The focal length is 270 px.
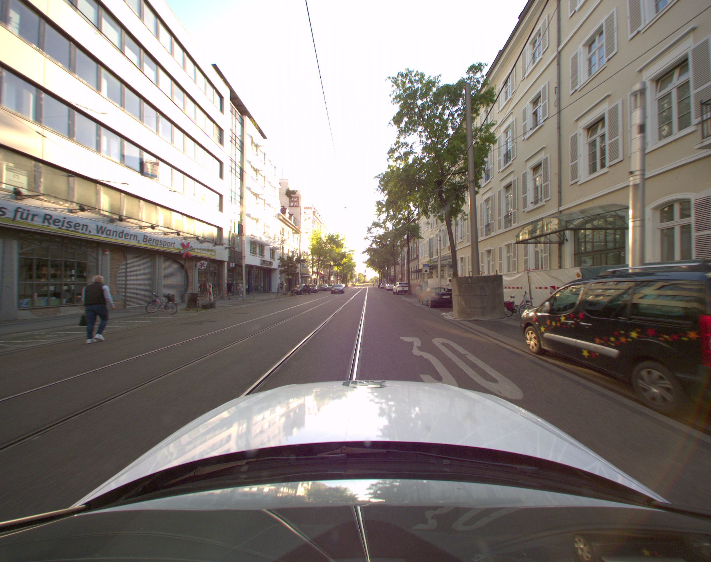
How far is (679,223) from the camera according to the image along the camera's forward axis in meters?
7.99

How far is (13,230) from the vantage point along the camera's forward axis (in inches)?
420

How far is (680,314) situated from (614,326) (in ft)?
2.64

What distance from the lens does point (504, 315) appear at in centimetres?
1140

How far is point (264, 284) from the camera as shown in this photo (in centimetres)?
3877

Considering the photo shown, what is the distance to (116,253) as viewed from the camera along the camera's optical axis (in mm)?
15093

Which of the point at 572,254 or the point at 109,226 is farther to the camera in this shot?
the point at 109,226

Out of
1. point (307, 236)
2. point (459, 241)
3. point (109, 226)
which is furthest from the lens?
point (307, 236)

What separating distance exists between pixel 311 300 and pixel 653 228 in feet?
66.7

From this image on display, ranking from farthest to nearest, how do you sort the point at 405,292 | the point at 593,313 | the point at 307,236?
the point at 307,236
the point at 405,292
the point at 593,313

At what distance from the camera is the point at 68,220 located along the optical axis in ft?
39.7

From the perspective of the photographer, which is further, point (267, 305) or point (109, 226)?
point (267, 305)

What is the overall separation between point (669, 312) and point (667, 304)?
0.12m

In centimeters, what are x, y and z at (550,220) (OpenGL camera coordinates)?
(825, 253, -1155)

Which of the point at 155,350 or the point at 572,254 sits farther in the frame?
the point at 572,254

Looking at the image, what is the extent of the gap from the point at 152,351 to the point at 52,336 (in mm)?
5098

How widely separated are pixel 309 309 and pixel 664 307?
13.4m

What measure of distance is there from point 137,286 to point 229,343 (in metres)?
18.9

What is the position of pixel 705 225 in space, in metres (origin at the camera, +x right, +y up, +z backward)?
(9.27, 1.41, -7.14)

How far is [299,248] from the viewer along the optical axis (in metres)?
53.5

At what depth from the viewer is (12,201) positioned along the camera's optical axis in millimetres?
10162

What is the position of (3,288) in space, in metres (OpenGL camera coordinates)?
(-13.96, -0.36, -10.42)

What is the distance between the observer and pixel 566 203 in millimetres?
12157
